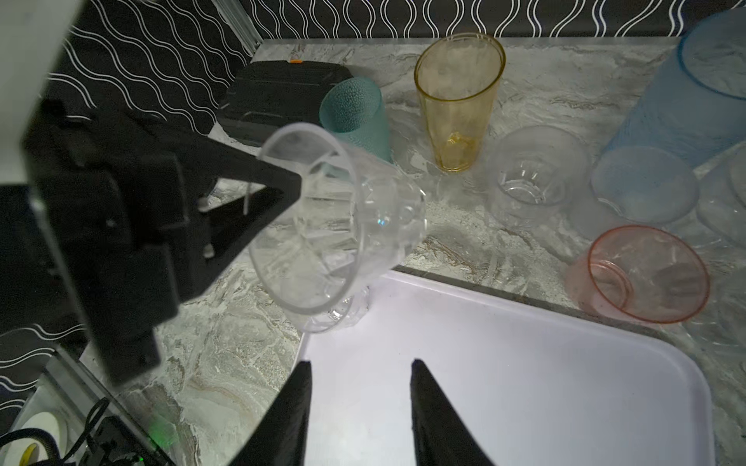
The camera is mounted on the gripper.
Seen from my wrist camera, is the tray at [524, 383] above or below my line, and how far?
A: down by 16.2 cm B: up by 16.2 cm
A
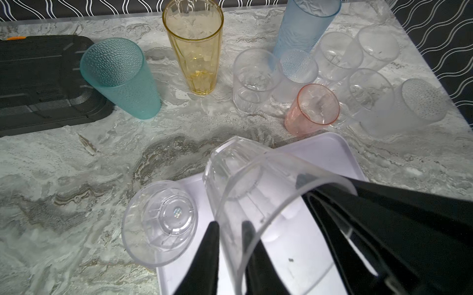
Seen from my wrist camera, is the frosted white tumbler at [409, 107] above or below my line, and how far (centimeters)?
Up by 0.5 cm.
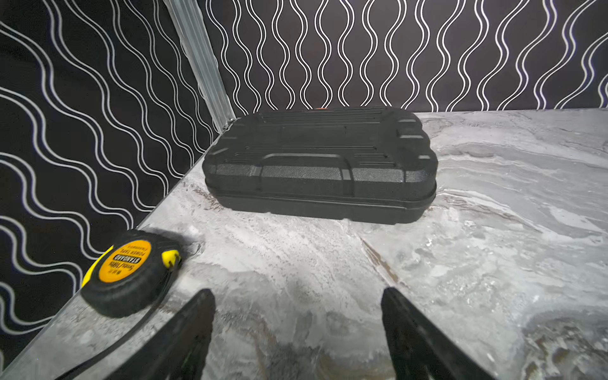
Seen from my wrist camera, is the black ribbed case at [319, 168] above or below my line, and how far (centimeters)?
Up by 0.6 cm.
